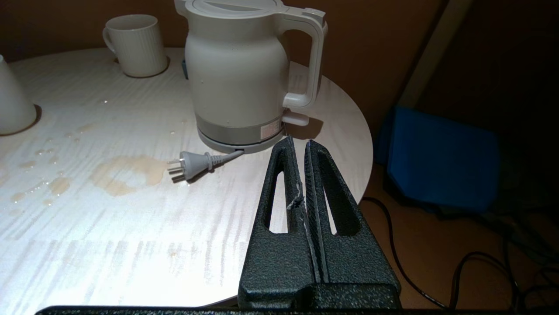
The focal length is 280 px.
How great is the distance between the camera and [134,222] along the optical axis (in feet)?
1.07

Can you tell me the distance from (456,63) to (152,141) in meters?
0.70

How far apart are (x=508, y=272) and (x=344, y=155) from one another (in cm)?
46.8

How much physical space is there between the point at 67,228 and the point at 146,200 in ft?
0.29

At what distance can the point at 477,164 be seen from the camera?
667mm

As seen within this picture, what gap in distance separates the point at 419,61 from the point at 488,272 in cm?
49.9

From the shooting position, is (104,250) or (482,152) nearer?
(104,250)

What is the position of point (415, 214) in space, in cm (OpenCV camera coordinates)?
(32.5, 13.3, 67.3)

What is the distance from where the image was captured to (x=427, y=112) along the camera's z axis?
2.614ft

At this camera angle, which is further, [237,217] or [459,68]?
[459,68]

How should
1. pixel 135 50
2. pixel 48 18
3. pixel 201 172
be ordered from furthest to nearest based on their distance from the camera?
pixel 48 18 → pixel 135 50 → pixel 201 172

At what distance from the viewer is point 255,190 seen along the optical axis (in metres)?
0.36

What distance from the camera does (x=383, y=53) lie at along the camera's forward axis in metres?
0.72

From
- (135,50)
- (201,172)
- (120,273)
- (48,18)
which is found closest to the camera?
(120,273)

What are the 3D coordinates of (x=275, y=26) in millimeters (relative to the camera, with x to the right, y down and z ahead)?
(-6, -149, 315)

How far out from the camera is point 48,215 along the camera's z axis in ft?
1.09

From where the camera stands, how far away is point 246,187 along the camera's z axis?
1.195 ft

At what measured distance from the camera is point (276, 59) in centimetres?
34.0

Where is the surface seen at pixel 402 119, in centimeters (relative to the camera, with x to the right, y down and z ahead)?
(30.7, -10.1, 70.8)

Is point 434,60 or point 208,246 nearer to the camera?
point 208,246

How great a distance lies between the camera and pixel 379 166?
2.552 ft

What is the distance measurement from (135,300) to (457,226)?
664mm

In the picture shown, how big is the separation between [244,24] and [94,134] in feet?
1.02
